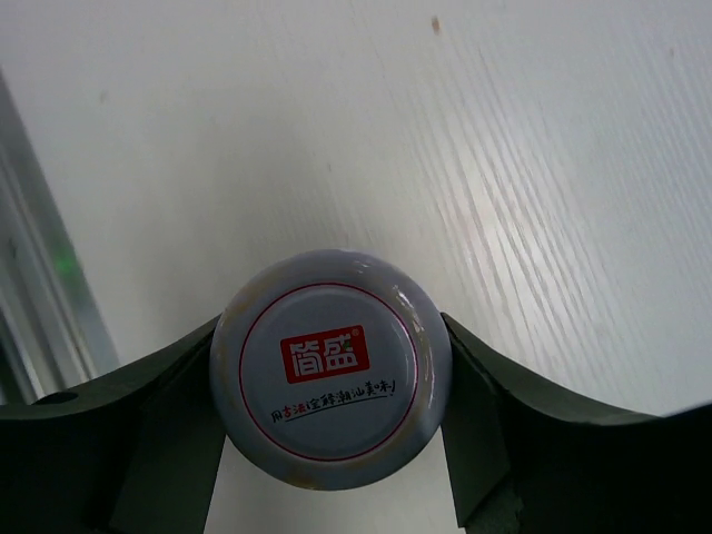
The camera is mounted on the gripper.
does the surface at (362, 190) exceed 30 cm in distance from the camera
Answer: Nope
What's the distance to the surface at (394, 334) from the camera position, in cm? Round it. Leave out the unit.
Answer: 10
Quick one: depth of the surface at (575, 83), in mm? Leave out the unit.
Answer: 191
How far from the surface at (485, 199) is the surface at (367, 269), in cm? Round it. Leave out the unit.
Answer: 12
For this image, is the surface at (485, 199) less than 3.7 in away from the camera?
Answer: Nope
